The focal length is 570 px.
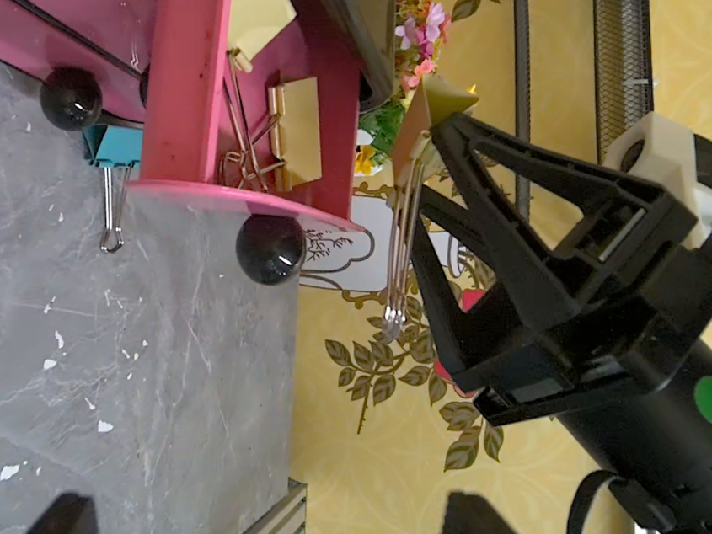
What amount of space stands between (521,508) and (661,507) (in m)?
0.56

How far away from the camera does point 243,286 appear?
0.57m

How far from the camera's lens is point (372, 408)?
78.7 cm

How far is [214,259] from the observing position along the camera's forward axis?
1.649 feet

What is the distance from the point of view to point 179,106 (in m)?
0.15

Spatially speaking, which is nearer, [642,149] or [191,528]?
[642,149]

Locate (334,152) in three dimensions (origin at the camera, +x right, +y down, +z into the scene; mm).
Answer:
(-14, -60, 308)

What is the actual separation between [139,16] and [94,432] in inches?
9.91

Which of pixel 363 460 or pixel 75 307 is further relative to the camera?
pixel 363 460

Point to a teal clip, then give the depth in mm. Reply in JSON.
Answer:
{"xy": [118, 143], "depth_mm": 329}

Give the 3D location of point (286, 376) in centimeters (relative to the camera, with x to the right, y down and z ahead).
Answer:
(-9.2, 12.5, 71.7)

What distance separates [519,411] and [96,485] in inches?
10.38

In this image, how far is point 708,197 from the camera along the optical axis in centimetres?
25.2

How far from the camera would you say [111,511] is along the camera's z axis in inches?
14.53

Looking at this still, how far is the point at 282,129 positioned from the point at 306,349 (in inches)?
22.16

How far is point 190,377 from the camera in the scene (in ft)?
1.54

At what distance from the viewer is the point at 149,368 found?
1.331 feet
